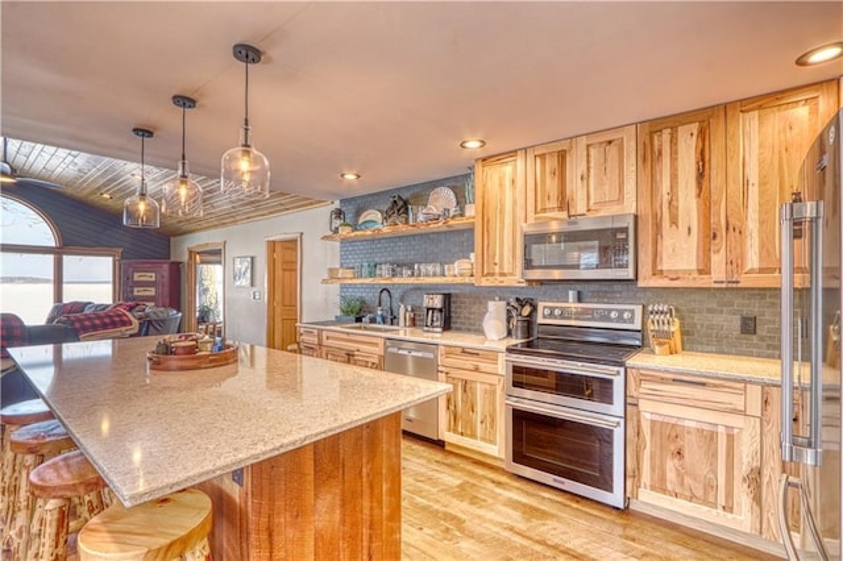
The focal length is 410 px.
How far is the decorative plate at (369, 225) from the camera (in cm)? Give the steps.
Opposite edges: (356, 225), (383, 224)
Physical span ≈ 29.5 cm
Apparent span = sqrt((383 - 356)^2 + (225 - 224)^2) = 27 px
Depth = focal length * physical span / apparent span = 410 * 29.5 / 27 = 448.0 cm
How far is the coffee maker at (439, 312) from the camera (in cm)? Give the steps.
Opposite edges: (437, 293), (437, 332)
Physical span ≈ 36.6 cm
Apparent span = 332 - 293 = 39 px
Depth = focal length * physical span / apparent span = 410 * 36.6 / 39 = 384.8 cm
